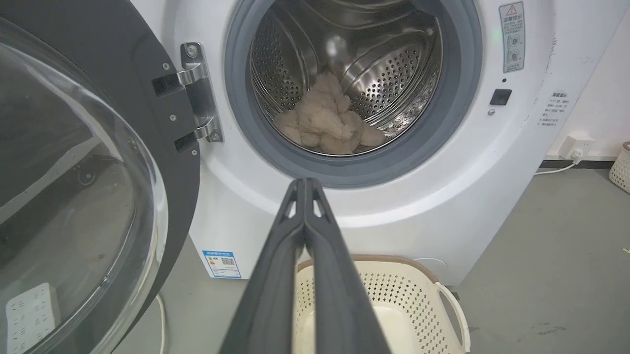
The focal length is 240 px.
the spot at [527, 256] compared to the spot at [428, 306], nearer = the spot at [428, 306]
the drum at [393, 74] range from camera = 67.8 cm
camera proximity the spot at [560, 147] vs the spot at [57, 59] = the spot at [57, 59]
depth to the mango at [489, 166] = not found
